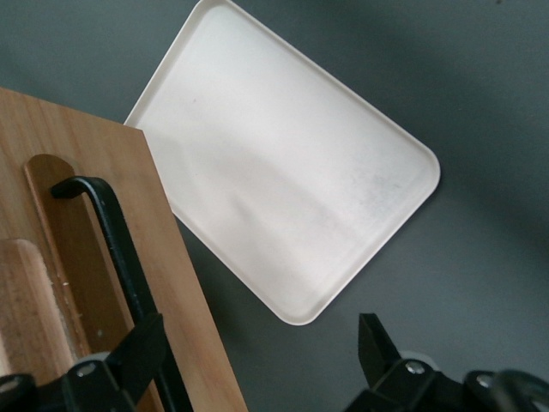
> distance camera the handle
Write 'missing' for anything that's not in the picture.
It's about 17.8 cm away.
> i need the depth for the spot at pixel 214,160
Maybe 44.5 cm.
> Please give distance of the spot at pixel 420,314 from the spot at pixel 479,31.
It comes to 31.3 cm.
